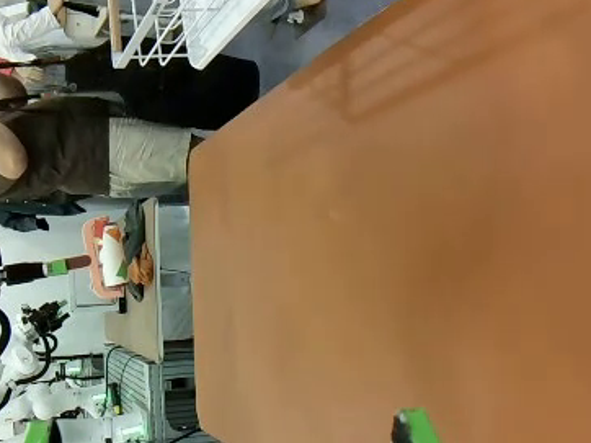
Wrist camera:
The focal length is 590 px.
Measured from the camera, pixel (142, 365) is 1983 millimetres away.
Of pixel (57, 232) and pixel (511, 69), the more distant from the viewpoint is pixel (57, 232).
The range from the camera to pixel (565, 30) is 442 millimetres.
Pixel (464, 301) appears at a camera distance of 551 millimetres.
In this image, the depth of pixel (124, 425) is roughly 2176 millimetres.
